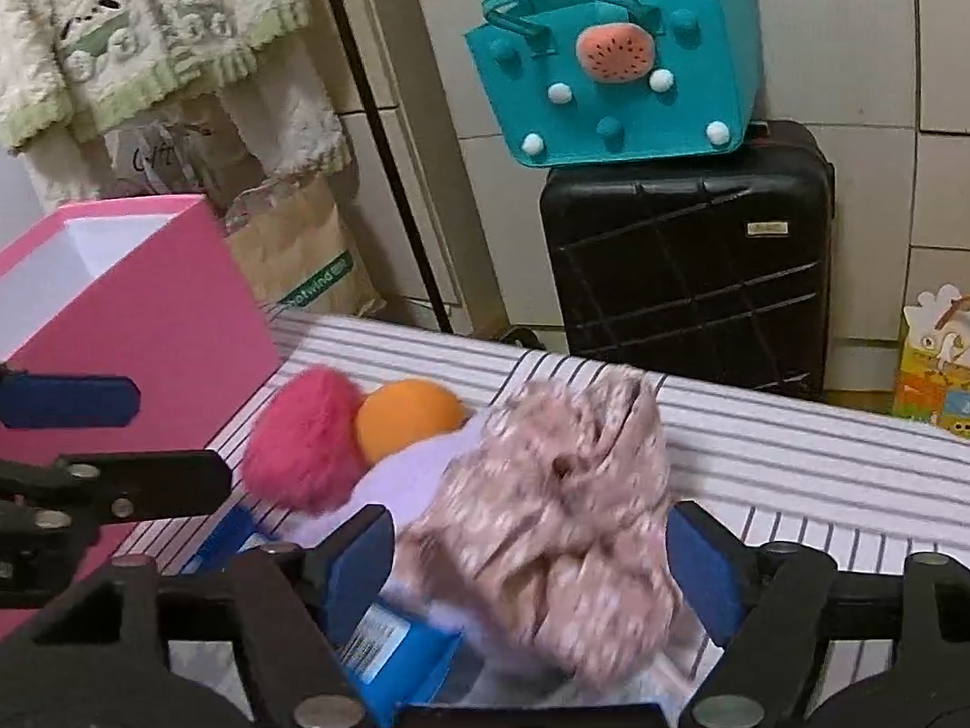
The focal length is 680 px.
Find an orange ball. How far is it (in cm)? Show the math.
Position in the image: (398, 415)
Opposite edges: (356, 434), (452, 394)
Size in the image = √((452 - 356)² + (434 - 394)²) = 104 px
True size ≈ 4.3 cm
Depth = focal length · true size / size in the image = 680 · 4.3 / 104 = 28.1 cm
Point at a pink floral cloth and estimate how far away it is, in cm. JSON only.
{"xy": [539, 533], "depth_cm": 17.5}
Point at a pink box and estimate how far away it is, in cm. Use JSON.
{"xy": [116, 288], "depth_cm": 26.8}
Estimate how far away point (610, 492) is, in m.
0.190
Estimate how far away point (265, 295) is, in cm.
113.3
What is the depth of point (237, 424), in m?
0.339
